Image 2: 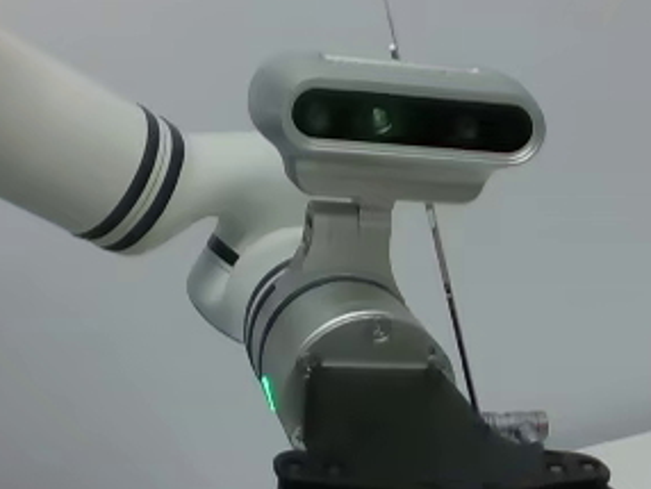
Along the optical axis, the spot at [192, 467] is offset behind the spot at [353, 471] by 43cm.
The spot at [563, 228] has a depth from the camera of 86cm.
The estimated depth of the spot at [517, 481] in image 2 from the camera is 40cm.
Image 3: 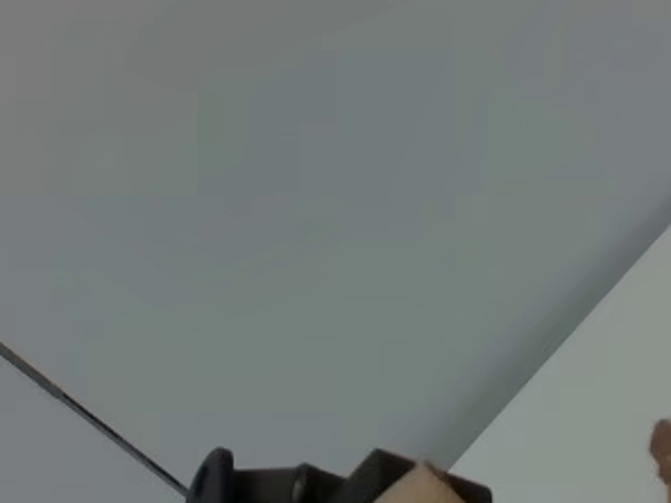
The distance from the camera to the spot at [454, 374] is 69cm.
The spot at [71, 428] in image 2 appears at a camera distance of 83cm.
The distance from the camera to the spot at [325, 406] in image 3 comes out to 68cm.
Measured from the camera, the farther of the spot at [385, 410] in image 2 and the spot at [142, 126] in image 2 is the spot at [142, 126] in image 2.
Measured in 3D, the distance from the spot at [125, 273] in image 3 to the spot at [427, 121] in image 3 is 16cm.
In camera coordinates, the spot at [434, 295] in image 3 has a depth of 68cm.
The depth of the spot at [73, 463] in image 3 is 65cm.
